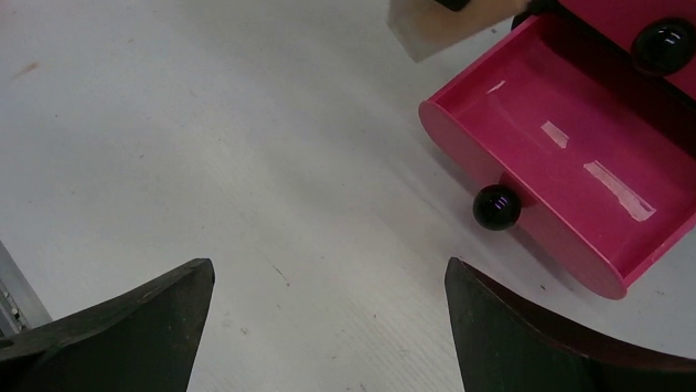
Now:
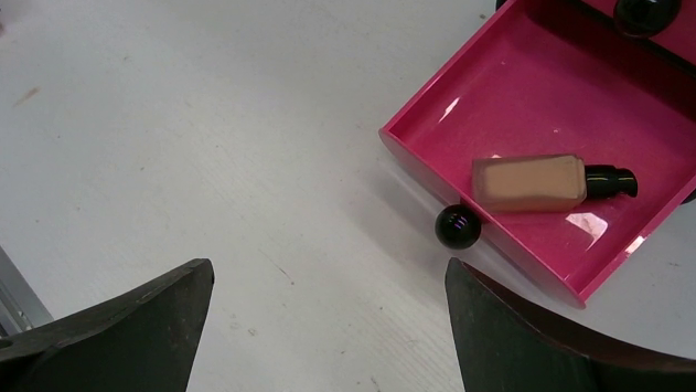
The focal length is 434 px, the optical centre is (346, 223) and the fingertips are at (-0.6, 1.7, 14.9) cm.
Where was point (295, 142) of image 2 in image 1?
[299, 142]
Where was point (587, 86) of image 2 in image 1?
[595, 113]
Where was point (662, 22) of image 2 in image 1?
[677, 63]
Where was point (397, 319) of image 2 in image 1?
[390, 328]
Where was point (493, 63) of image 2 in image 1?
[509, 76]
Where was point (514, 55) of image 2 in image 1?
[528, 73]
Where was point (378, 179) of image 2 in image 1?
[380, 186]
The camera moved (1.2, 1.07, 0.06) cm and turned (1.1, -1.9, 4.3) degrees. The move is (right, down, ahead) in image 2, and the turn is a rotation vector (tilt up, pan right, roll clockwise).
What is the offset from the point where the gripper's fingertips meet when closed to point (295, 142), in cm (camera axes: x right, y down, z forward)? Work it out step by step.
In image 1: (299, 142)
Lens distortion: small
Corrected for the turn = (299, 142) rotated by (-1.1, 1.9, -4.3) degrees = (308, 154)
Shift in x = 308 - 295 = 13 px
Pixels from centre = 308 - 346 = -38 px
Depth = (focal length * move right - pixels from centre * move ahead) / shift = (434 * 1.2 - (-38) * 0.06) / 13 = (520.8 - (-2.28)) / 13 = 523.08 / 13 = 40.2 cm
Right of the camera = (x - centre x) * depth / focal length = (295 - 346) * 40.2 / 434 = -4.7 cm
Down from the camera = (y - centre y) * depth / focal length = (142 - 223) * 40.2 / 434 = -7.5 cm
From the fingertips = (right, down, depth) - fingertips = (-4.7, -7.5, 40.2) - (-0.6, 1.7, 14.9) = (-4.1, -9.2, 25.3) cm
Would closing now pinch that exact spot? no
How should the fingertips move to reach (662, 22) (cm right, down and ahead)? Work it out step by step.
In image 1: (677, 63)
Lens distortion: small
Corrected for the turn = (677, 63) rotated by (-1.1, 1.9, -4.3) degrees = (685, 43)
Shift in x = 685 - 662 = 23 px
Pixels from centre = 685 - 346 = 339 px
Depth = (focal length * move right - pixels from centre * move ahead) / shift = (434 * 1.2 - 339 * 0.06) / 23 = (520.8 - 20.34) / 23 = 500.46 / 23 = 21.8 cm
Right of the camera ≈ 16.1 cm
Down from the camera ≈ -10.2 cm
From the fingertips = (right, down, depth) - fingertips = (16.1, -10.2, 21.8) - (-0.6, 1.7, 14.9) = (16.7, -11.9, 6.9) cm
Would closing now pinch that exact spot? no
